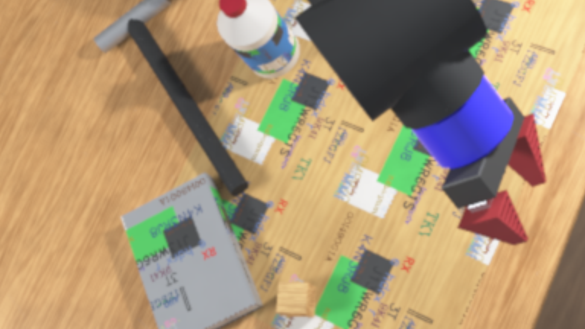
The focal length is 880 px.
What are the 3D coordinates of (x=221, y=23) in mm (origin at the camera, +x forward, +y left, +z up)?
(1019, 82, 163)

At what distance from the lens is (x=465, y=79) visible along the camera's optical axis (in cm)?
64.0

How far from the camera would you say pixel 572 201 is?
3.140 feet

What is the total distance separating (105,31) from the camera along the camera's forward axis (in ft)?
3.861

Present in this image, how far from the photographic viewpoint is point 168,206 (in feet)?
3.536

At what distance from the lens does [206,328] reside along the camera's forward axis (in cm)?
101.9

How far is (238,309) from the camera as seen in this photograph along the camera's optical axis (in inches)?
39.91

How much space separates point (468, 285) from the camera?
3.171ft

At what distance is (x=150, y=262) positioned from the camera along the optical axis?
1064 millimetres

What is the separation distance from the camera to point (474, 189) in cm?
65.8

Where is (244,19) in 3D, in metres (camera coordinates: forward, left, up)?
(0.996, 0.055, 0.165)

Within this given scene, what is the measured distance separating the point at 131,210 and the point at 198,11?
283mm

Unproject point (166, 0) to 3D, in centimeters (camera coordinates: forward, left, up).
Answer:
(117.0, 16.8, 21.8)
